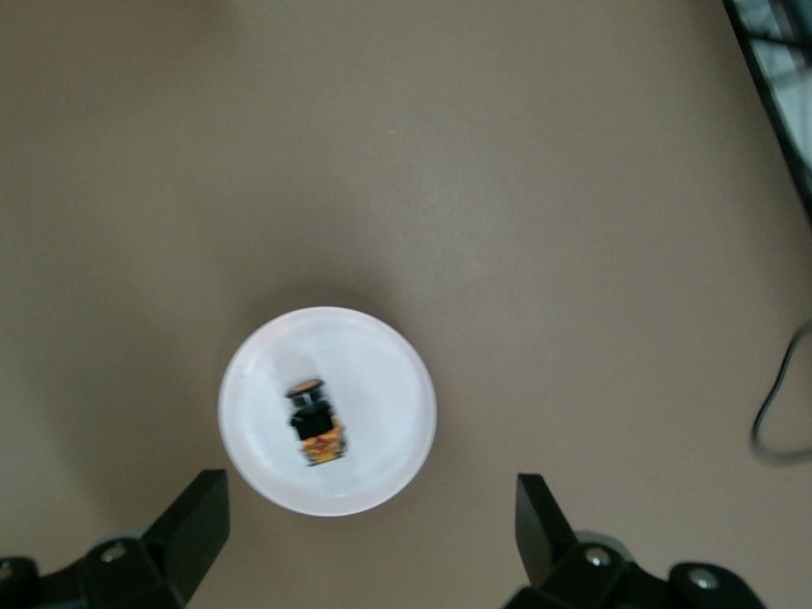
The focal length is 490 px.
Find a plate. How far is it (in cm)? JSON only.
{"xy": [378, 390], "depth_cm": 43.2}
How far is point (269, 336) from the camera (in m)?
0.425
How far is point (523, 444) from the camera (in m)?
0.443
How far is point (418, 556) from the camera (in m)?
0.450
